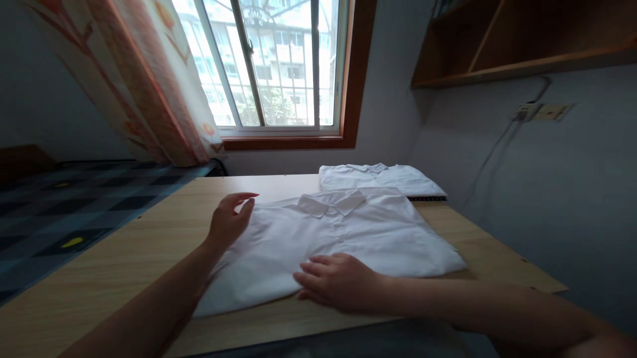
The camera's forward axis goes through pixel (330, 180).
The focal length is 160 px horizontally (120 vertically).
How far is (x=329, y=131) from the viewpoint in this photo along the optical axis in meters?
1.19

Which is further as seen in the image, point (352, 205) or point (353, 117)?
point (353, 117)

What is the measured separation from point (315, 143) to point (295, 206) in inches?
33.49

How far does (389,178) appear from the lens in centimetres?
63.5

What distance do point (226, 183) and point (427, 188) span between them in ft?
2.42

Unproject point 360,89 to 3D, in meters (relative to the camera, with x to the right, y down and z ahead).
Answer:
(0.189, -0.750, 0.989)

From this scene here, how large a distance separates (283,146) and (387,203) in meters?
0.93

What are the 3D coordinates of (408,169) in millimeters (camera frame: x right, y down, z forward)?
(362, -65, 736)

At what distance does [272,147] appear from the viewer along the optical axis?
1.13 metres

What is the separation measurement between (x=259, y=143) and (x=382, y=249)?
108.5 centimetres

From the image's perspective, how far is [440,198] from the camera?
0.54m

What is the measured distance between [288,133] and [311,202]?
2.819 feet

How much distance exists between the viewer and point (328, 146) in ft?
3.96

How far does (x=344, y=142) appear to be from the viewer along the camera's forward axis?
121.7cm

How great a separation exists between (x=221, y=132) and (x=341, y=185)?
97.4cm

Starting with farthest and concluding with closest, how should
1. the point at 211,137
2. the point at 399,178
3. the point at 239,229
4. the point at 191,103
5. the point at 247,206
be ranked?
the point at 211,137
the point at 191,103
the point at 399,178
the point at 247,206
the point at 239,229

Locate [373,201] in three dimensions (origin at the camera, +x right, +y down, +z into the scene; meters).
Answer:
(0.132, 0.088, 0.479)

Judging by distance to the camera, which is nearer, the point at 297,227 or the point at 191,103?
the point at 297,227

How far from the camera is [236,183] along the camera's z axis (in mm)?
602

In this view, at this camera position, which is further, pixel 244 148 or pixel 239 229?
pixel 244 148

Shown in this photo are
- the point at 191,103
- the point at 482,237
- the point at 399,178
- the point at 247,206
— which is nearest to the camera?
the point at 247,206

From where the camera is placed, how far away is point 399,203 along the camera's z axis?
471mm

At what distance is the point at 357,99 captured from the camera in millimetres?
1032
